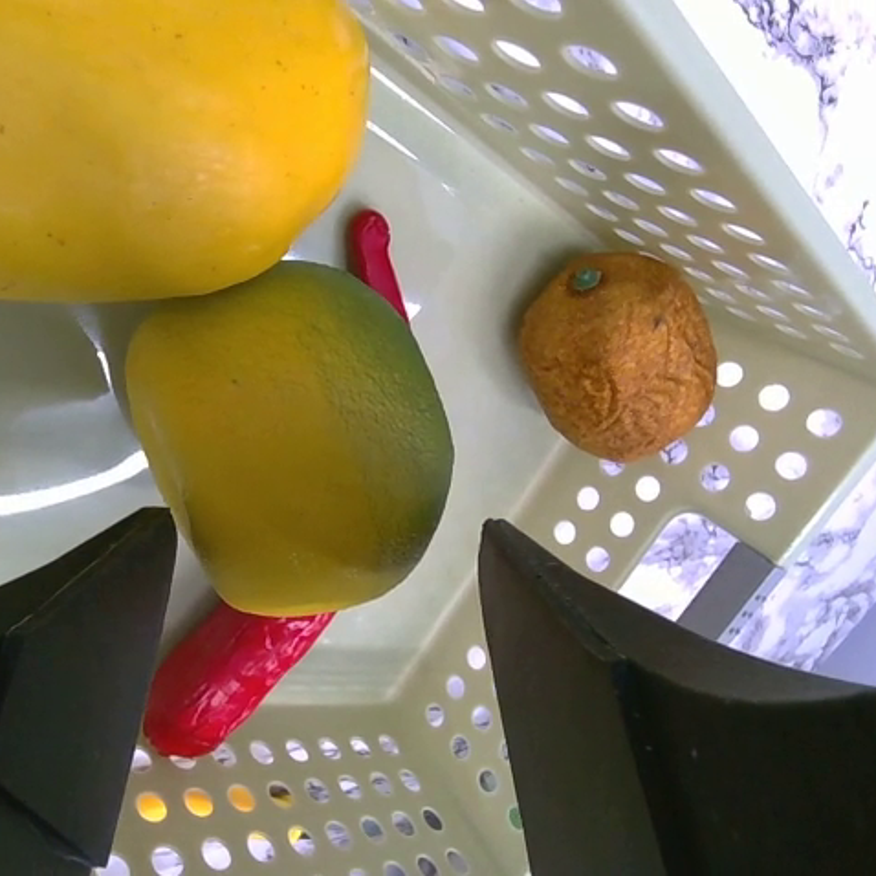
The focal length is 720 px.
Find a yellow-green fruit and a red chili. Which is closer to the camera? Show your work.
Yellow-green fruit: at (294, 438), depth ≈ 11.9 cm
Red chili: at (240, 662), depth ≈ 19.7 cm
Compare the depths: 11.9 < 19.7
Closer to the camera: yellow-green fruit
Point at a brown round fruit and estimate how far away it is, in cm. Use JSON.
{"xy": [620, 354], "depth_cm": 18.9}
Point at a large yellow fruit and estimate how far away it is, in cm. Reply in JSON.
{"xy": [37, 145], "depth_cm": 8.3}
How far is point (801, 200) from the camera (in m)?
0.12
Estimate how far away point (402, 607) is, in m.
0.27
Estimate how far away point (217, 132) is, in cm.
9.6
